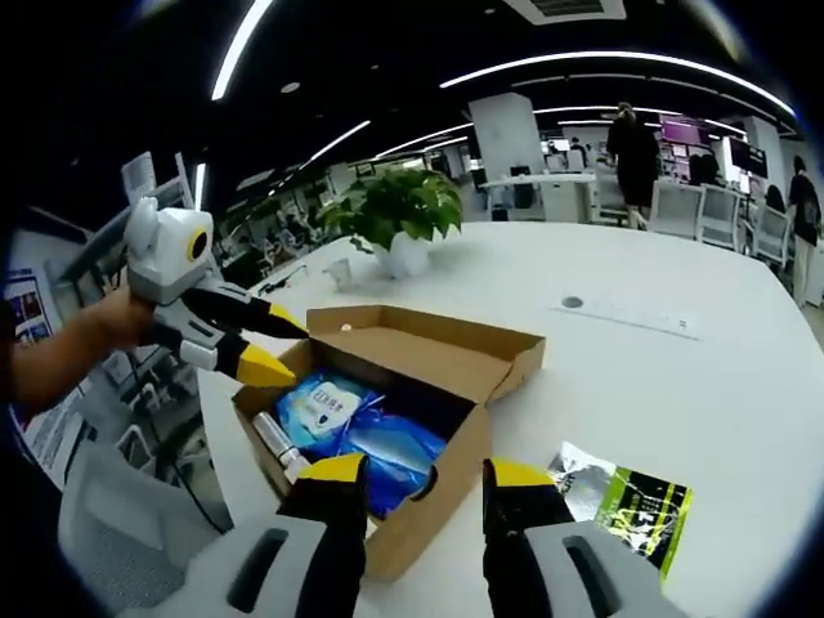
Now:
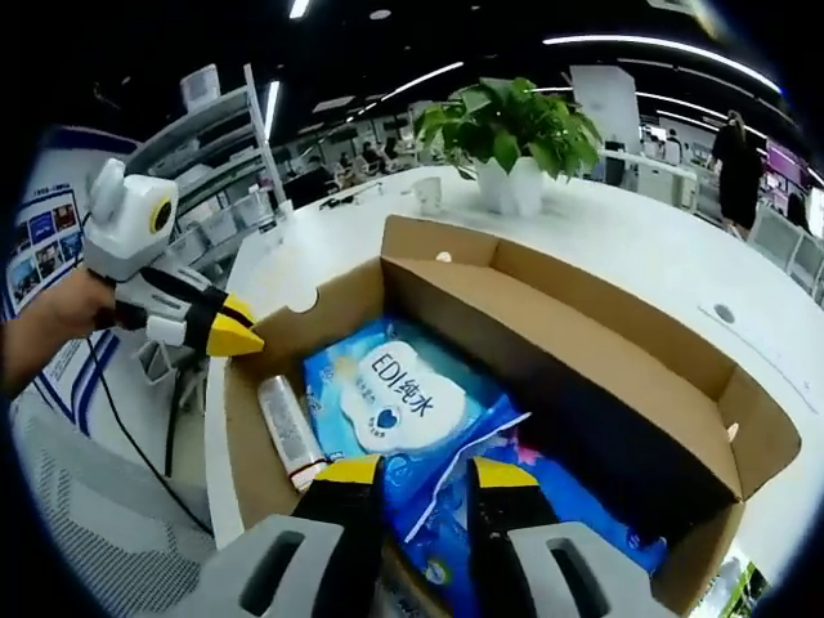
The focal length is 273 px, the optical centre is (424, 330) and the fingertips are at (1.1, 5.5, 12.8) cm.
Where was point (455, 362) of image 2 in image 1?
[354, 385]
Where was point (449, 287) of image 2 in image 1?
[350, 349]
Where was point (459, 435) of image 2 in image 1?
[353, 415]
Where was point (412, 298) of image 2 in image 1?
[328, 356]
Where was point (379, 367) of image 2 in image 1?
[317, 397]
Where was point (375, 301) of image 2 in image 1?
[310, 363]
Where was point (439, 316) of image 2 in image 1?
[346, 364]
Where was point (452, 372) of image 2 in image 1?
[353, 390]
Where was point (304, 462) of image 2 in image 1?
[284, 449]
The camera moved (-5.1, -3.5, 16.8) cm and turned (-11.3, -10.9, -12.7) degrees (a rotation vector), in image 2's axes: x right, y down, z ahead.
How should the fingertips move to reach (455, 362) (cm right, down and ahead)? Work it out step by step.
Match in image 1: (354, 385)
Lens distortion: too large to triangulate
Depth ≈ 18.4 cm
Right of the camera = (x − centre x) × depth ÷ focal length = (455 − 424) × 18.4 ÷ 273 = 2.1 cm
Down from the camera = (y − centre y) × depth ÷ focal length = (362 − 330) × 18.4 ÷ 273 = 2.2 cm
From the fingertips = (right, down, depth) − fingertips = (2.1, 2.2, 18.4) − (1.1, 5.5, 12.8) = (1.0, -3.3, 5.6) cm
Is that point where the fingertips would close? no
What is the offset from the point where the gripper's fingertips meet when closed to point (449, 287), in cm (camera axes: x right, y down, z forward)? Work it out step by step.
Match in image 1: (350, 349)
Lens distortion: too large to triangulate
Depth ≈ 17.5 cm
Right of the camera = (x − centre x) × depth ÷ focal length = (449 − 424) × 17.5 ÷ 273 = 1.6 cm
Down from the camera = (y − centre y) × depth ÷ focal length = (287 − 330) × 17.5 ÷ 273 = -2.8 cm
From the fingertips = (right, down, depth) − fingertips = (1.6, -2.8, 17.5) − (1.1, 5.5, 12.8) = (0.5, -8.3, 4.7) cm
Is that point where the fingertips would close? no
